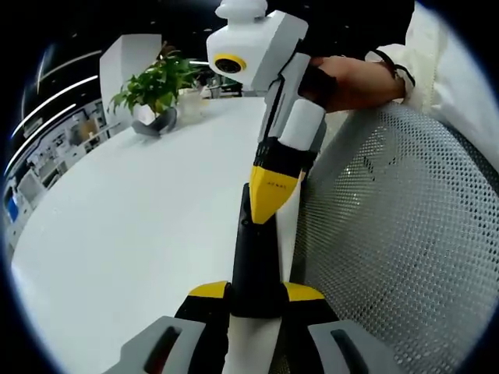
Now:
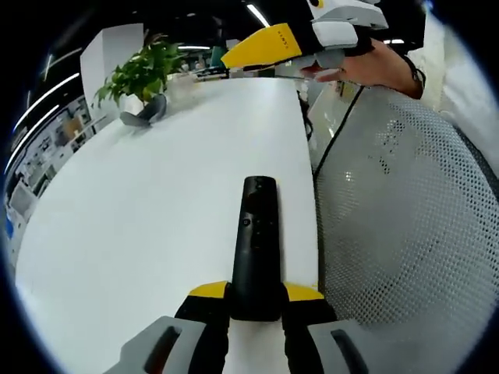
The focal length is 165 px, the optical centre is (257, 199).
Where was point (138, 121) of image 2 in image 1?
[149, 131]
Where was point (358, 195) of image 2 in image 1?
[345, 202]
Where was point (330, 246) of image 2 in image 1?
[317, 254]
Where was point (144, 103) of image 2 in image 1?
[156, 114]
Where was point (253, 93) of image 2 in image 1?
[260, 111]
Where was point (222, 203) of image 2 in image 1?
[214, 207]
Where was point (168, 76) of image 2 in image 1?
[180, 91]
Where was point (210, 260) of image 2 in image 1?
[195, 256]
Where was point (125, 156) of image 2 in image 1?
[134, 162]
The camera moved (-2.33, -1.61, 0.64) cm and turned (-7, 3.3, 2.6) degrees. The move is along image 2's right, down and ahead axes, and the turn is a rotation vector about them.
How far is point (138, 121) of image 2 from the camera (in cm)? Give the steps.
Match in image 1: (149, 131)
Lens distortion: too large to triangulate
Depth ~ 34.7 cm
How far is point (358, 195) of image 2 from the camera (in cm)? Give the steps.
Match in image 1: (345, 202)
Lens distortion: too large to triangulate
Depth ~ 14.6 cm
